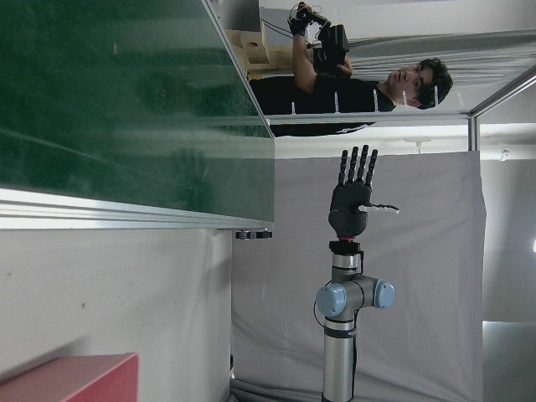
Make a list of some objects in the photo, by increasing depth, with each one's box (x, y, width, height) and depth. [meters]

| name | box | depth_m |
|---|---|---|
| red box | [0, 353, 139, 49] | 0.505 |
| black plastic part | [324, 327, 33, 12] | 0.969 |
| black plastic part | [329, 240, 33, 15] | 1.091 |
| black plastic part | [328, 210, 40, 29] | 1.099 |
| black plastic part | [235, 230, 37, 10] | 1.179 |
| grey curtain | [232, 152, 253, 250] | 1.402 |
| grey curtain | [348, 29, 188, 60] | 2.301 |

